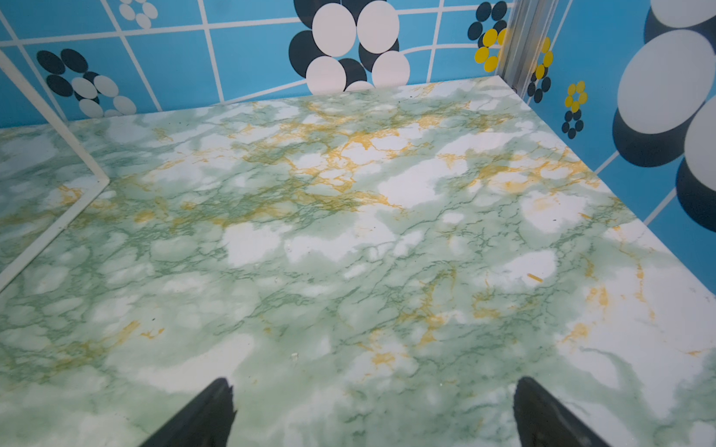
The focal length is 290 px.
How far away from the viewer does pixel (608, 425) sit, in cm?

13.9 cm

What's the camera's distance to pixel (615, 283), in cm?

18.8 cm

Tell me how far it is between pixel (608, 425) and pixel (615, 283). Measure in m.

0.089 m

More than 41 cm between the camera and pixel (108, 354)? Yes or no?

no

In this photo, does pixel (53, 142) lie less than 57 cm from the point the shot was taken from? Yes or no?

yes

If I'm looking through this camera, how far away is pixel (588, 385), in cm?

15.2 cm

